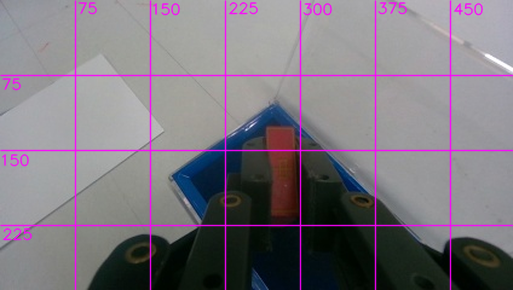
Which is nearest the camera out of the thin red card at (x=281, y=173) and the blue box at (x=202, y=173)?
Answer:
the thin red card
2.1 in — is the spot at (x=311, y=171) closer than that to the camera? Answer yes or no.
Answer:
no
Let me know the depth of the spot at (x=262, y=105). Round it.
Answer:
8 in
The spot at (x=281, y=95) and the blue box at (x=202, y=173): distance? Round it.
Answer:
3 in
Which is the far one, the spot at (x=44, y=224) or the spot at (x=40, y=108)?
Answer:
the spot at (x=40, y=108)
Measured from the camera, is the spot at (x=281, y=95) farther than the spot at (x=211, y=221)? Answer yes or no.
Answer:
yes
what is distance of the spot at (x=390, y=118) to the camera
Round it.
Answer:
7 in
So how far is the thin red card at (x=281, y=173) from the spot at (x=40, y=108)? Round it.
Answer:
9 in
